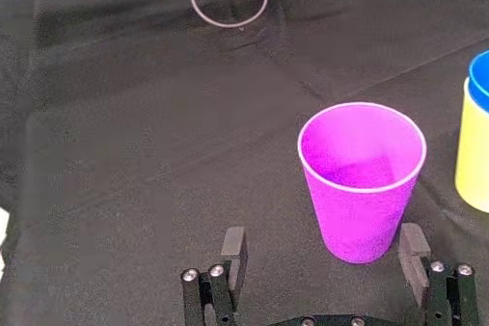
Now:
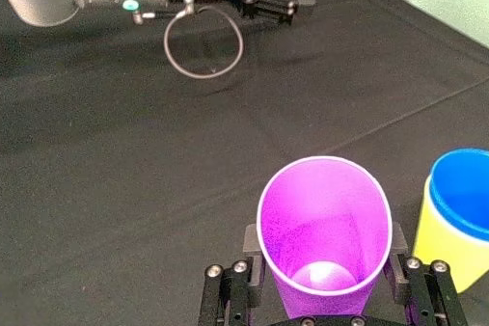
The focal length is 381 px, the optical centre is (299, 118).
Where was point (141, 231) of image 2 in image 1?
[175, 166]
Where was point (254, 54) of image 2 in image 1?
[280, 13]
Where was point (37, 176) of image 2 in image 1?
[76, 125]
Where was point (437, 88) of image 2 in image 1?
[474, 30]
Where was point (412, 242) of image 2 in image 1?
[455, 167]
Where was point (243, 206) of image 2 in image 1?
[275, 142]
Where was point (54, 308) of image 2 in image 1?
[94, 232]
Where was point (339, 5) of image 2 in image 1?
out of view
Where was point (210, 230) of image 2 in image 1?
[243, 163]
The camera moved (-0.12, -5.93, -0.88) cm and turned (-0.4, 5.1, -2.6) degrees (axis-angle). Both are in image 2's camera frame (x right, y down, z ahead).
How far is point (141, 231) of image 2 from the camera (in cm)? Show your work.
Same point in image 1: (175, 166)
Lens distortion: small
Without the rotation = (175, 166) rotated by (0.4, -5.1, 2.6) degrees = (134, 158)
Disparity in y = 158 - 231 = -73 px
Pixels from centre = 158 - 118 = 40 px
Depth = (focal length * move down - pixels from centre * move ahead) / disparity = (381 * (-5.93) - 40 * (-0.88)) / (-73) = (-2259.33 - (-35.2)) / (-73) = -2224.13 / (-73) = 30.5 cm
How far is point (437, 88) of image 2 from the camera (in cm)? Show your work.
Same point in image 1: (474, 30)
Lens distortion: small
Without the rotation = (474, 30) rotated by (0.4, -5.1, 2.6) degrees = (438, 37)
Disparity in y = 37 - 88 = -51 px
Pixels from centre = 37 - 118 = -81 px
Depth = (focal length * move down - pixels from centre * move ahead) / disparity = (381 * (-5.93) - (-81) * (-0.88)) / (-51) = (-2259.33 - 71.28) / (-51) = -2330.61 / (-51) = 45.7 cm
